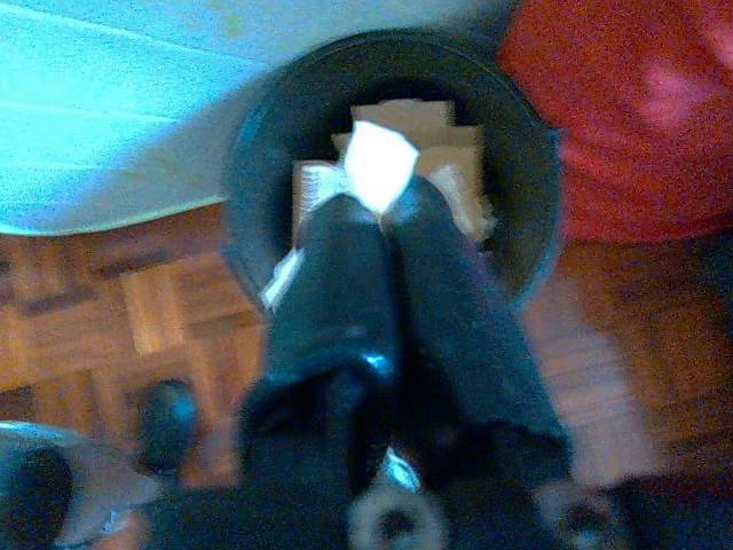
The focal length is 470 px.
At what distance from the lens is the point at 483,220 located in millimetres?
517

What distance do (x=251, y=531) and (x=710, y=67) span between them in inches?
16.07

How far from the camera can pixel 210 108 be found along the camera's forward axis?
470 millimetres

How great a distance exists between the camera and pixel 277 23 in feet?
1.267

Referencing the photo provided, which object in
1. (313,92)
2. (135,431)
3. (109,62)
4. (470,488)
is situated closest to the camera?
(470,488)

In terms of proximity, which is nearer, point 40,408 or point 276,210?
point 276,210

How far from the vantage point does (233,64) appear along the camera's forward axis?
41.8cm

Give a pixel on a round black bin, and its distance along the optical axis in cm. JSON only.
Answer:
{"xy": [258, 138], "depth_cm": 43.9}

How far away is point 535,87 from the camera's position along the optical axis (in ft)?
1.330

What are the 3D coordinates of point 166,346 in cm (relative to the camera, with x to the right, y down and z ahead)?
(-29.1, 11.3, 67.3)

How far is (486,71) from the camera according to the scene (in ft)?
1.410

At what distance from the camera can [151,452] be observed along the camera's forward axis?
2.043 feet

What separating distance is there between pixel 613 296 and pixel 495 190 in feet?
0.963

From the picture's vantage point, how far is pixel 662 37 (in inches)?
12.00

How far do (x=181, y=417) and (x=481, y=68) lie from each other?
0.572 meters

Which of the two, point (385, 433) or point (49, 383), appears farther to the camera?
point (49, 383)

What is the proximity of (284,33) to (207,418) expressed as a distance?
512 mm

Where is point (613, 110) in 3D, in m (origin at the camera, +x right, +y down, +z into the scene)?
(0.200, -0.129, 0.375)
